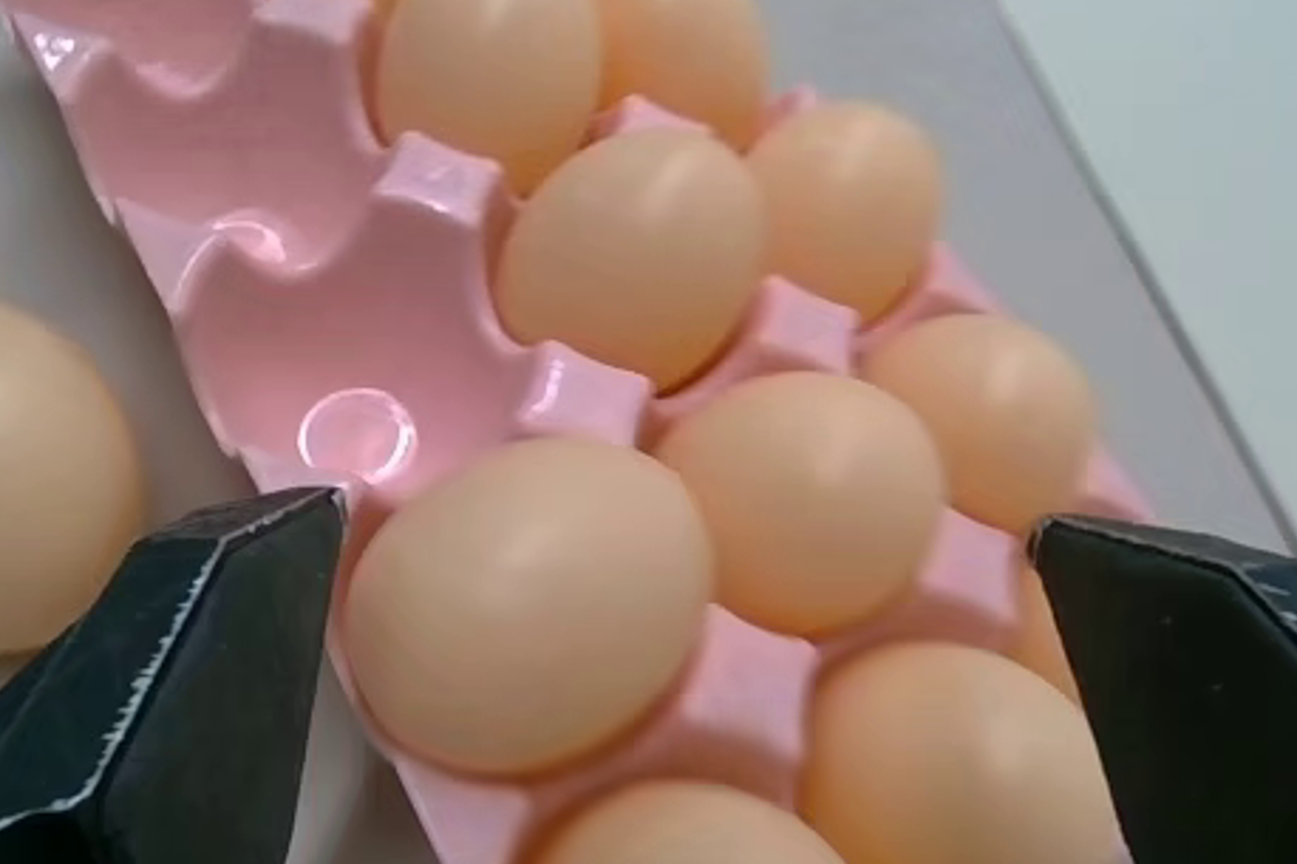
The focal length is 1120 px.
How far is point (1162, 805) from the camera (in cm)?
8.1
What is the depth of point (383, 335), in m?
0.177
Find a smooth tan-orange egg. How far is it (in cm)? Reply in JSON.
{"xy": [814, 474], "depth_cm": 15.9}
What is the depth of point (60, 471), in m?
0.138
